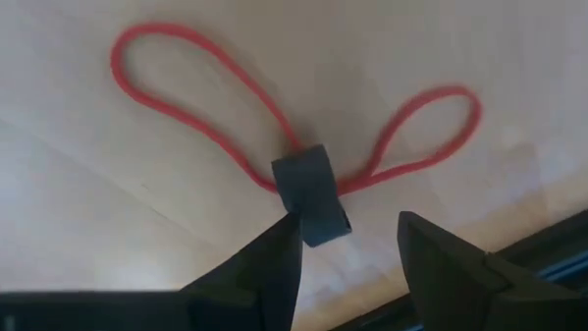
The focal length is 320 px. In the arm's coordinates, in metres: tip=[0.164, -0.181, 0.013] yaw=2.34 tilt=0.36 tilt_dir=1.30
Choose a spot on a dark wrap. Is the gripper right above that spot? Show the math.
Dark wrap: pixel (312, 197)
Where the gripper would land: (340, 220)
Error right in the picture ~ -0.009 m
Error up in the picture ~ 0.009 m
Picture right, in the arm's axes = (cos(yaw), sin(yaw)) = (cos(2.34), sin(2.34)) = (-0.696, 0.718)
Picture up, in the arm's axes = (-sin(yaw), cos(yaw)) = (-0.718, -0.696)
Move = error right * picture right + error up * picture up = -0.009 * (-0.696, 0.718) + 0.009 * (-0.718, -0.696) = (0.000, -0.013) m
New position = tip + move = (0.164, -0.181) + (0.000, -0.013) = (0.164, -0.194) m
Length of the move = sqrt(0.000**2 + (-0.013)**2) = 0.013 m
Lined up (within 0.02 m)? 0.013 < 0.02, so yes
